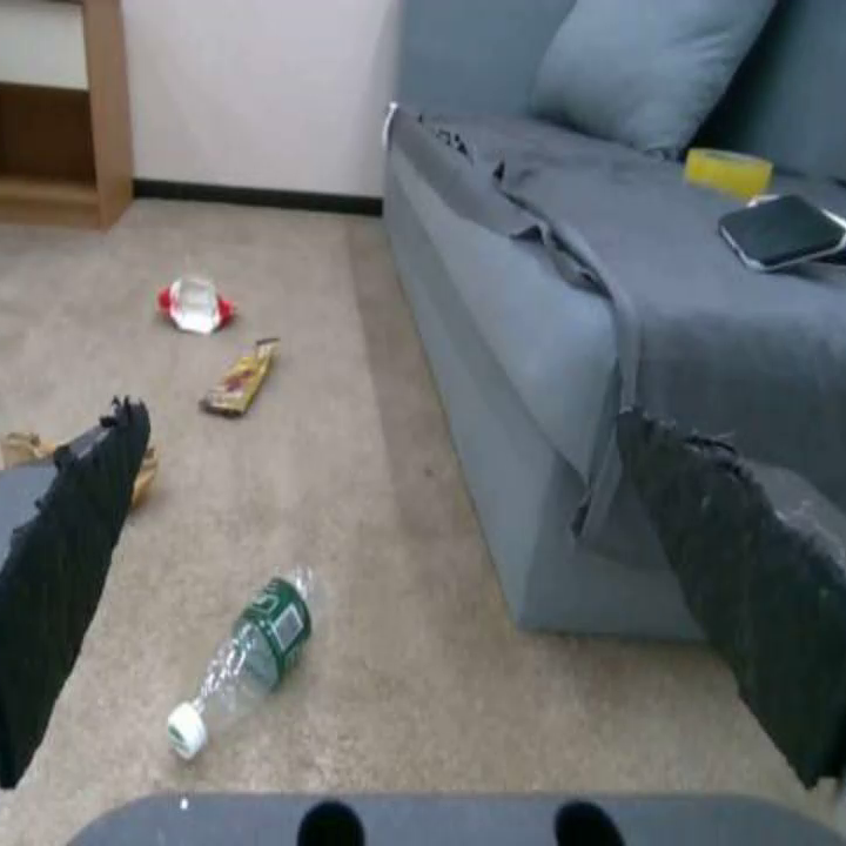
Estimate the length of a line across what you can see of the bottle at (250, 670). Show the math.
Actual span: about 6.3 cm
Opposite edges: (219, 649), (275, 688)
Span in pixels = sqrt((275 - 219)^2 + (688 - 649)^2) = 68 px
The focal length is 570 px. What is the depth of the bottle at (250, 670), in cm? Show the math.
Distance from the camera = focal length * actual span / span in pixels = 570 * 6.3 / 68 = 52.8 cm
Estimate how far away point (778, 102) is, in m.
1.08
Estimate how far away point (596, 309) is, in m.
0.49
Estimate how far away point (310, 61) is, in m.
1.76
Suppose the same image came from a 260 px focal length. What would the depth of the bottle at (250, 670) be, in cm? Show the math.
Distance from the camera = focal length * actual span / span in pixels = 260 * 6.3 / 68 = 24.1 cm
